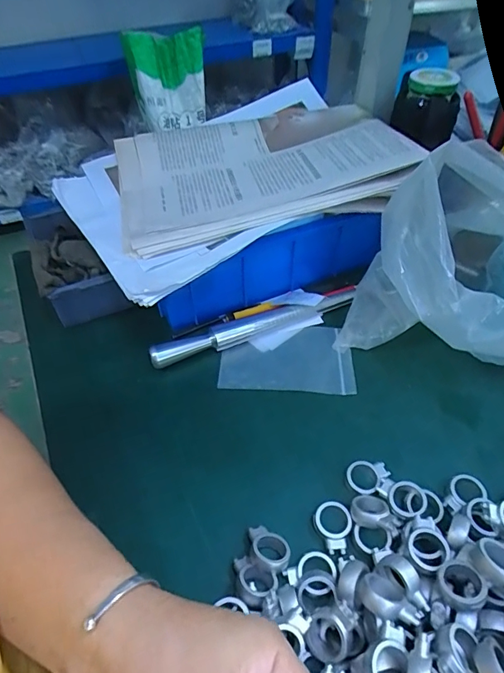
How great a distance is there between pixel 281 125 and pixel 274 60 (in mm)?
1448

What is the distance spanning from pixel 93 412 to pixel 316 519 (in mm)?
214

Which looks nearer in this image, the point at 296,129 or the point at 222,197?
the point at 222,197

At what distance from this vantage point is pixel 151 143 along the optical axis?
47.5cm

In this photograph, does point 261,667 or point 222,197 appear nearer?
point 261,667

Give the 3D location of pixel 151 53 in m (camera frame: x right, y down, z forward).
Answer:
(-0.302, -0.848, 1.293)

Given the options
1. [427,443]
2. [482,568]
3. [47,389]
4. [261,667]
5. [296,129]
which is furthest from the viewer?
[296,129]

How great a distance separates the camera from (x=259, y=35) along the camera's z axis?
146.7cm

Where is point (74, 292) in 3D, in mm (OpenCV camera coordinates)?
(-171, -42, 415)

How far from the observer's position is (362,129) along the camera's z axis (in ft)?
1.446

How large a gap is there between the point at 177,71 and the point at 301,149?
1.247 metres

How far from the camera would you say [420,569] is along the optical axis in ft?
0.868

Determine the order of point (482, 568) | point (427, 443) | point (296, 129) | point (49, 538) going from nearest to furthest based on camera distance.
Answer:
point (49, 538)
point (482, 568)
point (427, 443)
point (296, 129)

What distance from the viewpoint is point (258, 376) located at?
1.316ft

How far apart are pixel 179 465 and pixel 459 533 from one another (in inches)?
8.01

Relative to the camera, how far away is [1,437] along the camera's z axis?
0.268 meters

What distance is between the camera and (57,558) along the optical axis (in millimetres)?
214

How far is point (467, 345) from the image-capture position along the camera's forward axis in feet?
1.049

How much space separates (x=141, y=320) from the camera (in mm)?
443

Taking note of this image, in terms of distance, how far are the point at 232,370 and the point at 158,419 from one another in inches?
3.21

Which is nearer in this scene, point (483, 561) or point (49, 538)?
point (49, 538)

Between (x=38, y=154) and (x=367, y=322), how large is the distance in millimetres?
2564

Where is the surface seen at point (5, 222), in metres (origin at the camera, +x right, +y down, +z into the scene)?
(-1.344, -0.622, 2.352)
